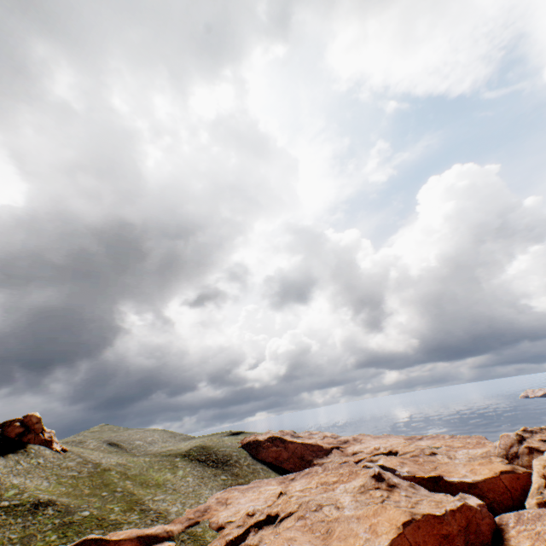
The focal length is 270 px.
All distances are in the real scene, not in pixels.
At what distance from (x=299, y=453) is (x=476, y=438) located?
52252mm

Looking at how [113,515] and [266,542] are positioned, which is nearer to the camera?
[266,542]

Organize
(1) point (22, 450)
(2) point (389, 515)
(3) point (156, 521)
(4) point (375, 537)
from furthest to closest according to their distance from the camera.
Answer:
(1) point (22, 450) > (3) point (156, 521) > (2) point (389, 515) > (4) point (375, 537)

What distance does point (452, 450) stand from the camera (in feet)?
246

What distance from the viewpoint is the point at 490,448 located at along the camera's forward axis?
72.6 meters

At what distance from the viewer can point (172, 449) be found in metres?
79.9

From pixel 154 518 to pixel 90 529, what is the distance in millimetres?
9350

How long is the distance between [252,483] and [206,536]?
18.9 m

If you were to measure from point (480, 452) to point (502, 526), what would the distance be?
121 feet

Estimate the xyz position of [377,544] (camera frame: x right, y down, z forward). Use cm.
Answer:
(1214, 3157, 3172)

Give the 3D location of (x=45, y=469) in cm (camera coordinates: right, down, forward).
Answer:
(-4656, 4027, 5591)

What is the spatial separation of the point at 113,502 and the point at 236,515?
2262 cm

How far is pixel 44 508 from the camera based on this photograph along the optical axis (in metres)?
44.6

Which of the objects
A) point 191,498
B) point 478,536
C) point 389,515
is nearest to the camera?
point 389,515

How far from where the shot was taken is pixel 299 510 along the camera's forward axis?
41.2 metres

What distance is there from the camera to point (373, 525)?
115 feet

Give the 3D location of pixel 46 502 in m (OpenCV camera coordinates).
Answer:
(-37.96, 38.39, 45.75)

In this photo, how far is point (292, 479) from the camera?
5978 centimetres

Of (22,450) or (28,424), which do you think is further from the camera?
(28,424)

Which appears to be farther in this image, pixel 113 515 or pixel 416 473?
pixel 416 473

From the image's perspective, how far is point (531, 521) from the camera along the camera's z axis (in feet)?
123

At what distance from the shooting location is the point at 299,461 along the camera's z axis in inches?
2852

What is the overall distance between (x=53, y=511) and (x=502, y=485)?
77.1 metres
